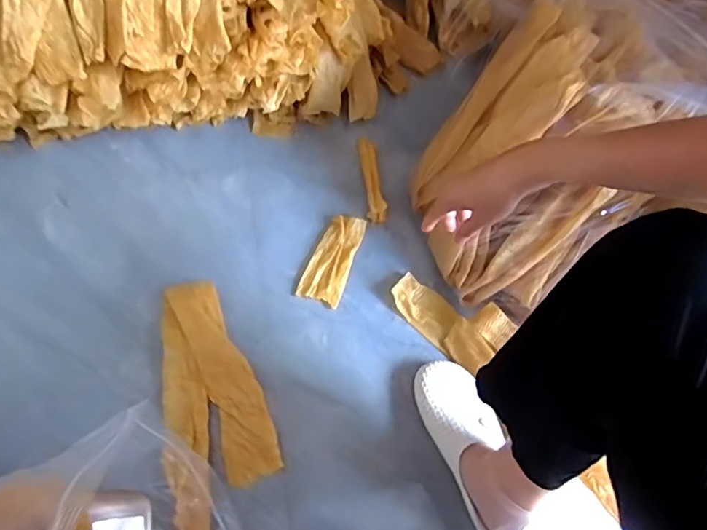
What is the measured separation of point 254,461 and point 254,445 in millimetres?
20

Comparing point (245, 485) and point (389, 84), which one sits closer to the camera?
point (245, 485)

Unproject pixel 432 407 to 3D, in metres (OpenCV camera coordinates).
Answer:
(0.106, 0.191, 0.688)

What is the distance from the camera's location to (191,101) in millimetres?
812

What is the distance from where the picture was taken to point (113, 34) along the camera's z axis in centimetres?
69.2

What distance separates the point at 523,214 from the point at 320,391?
0.372 metres

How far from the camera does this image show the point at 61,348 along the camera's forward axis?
730 millimetres

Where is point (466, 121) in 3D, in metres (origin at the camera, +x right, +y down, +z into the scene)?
(0.165, -0.211, 0.756)

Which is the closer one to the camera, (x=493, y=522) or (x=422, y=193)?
(x=493, y=522)

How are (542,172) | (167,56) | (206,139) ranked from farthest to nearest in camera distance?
(206,139)
(167,56)
(542,172)

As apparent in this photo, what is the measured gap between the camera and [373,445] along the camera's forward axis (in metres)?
0.690

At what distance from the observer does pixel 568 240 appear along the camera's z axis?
2.306ft

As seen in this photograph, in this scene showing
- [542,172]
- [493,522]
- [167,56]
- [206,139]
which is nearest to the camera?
[542,172]

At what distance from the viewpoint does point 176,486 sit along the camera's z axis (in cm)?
60.8

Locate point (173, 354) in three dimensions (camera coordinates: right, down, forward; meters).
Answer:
(-0.255, 0.127, 0.710)

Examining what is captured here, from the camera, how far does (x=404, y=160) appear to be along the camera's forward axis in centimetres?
92.5

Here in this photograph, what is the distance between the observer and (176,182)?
34.63 inches

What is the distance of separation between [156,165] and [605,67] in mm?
709

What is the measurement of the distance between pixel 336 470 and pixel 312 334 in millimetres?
192

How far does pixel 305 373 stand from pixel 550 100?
0.483 meters

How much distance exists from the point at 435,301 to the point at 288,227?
10.43 inches

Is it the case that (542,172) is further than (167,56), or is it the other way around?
(167,56)

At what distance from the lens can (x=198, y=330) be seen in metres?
0.719
